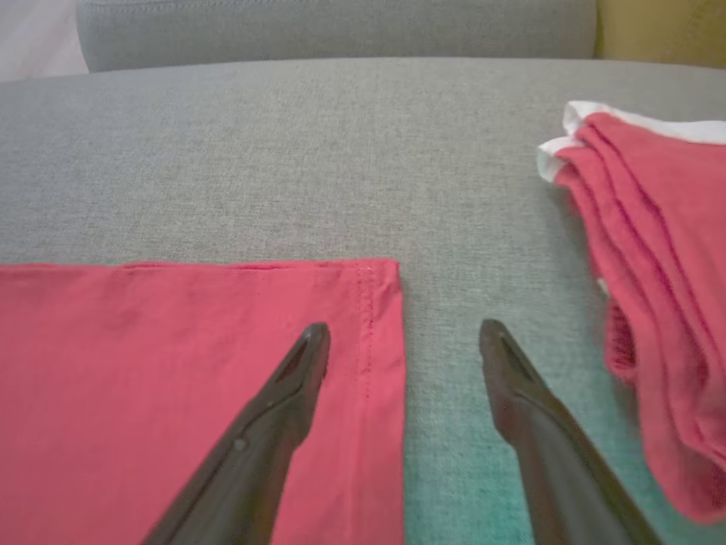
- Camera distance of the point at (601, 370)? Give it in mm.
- The depth is 121 millimetres.
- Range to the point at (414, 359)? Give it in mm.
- The point at (414, 359) sits about 130 millimetres away.
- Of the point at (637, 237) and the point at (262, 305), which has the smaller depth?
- Should be the point at (637, 237).
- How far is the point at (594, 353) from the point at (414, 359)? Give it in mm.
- About 65 millimetres apart.
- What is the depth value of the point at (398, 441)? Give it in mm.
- The point at (398, 441) sits about 114 millimetres away.
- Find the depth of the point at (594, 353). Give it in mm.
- Depth: 125 millimetres.
